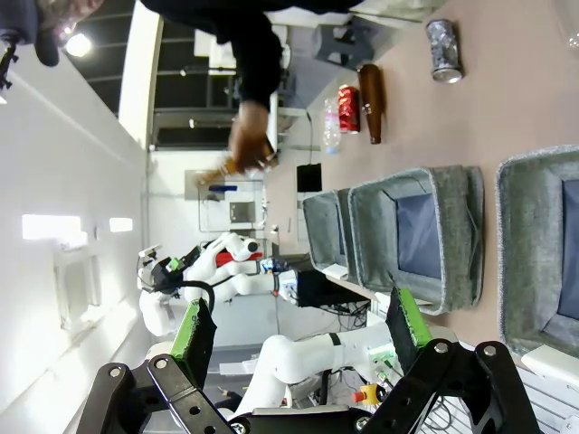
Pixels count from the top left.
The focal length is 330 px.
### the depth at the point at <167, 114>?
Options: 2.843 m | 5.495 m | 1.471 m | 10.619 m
5.495 m

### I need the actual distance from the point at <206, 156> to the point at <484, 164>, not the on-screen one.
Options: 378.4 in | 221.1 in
221.1 in

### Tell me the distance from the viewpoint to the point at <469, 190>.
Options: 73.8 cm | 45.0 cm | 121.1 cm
45.0 cm

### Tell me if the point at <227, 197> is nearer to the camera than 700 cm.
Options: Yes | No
Yes

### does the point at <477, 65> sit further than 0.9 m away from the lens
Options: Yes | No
No

